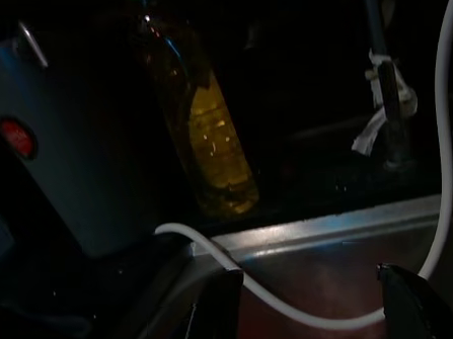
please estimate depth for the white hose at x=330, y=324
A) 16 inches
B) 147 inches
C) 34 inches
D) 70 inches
A) 16 inches
